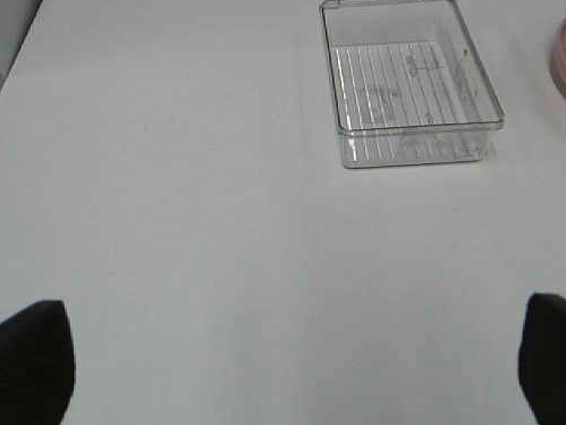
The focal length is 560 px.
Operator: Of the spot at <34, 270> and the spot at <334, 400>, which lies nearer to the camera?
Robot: the spot at <334, 400>
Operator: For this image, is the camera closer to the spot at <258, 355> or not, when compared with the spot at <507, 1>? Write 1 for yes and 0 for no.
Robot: 1
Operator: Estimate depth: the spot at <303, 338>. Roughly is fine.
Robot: about 38 cm
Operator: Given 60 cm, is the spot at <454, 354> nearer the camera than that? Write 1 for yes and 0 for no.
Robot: 1
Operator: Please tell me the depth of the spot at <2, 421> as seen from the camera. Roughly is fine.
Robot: about 10 cm
